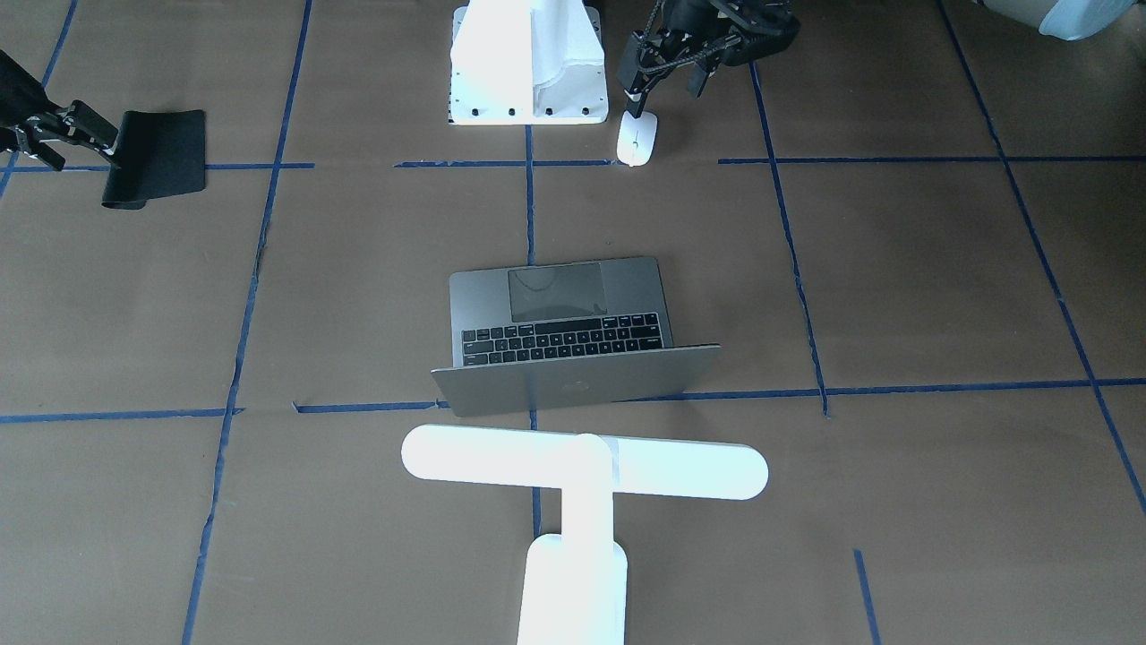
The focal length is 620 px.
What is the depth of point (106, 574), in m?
0.728
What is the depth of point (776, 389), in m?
0.855
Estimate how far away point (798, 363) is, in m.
0.879
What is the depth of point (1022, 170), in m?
1.039
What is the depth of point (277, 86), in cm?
103.9
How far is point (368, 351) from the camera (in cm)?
85.4
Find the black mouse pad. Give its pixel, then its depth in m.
(157, 154), 0.970 m
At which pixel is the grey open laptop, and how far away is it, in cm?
(501, 349), 85.2 cm
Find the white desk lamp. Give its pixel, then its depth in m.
(574, 589), 0.423 m
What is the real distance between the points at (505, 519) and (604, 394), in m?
0.207
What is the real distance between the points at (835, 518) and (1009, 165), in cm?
69.9
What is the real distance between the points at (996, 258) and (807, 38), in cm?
51.4
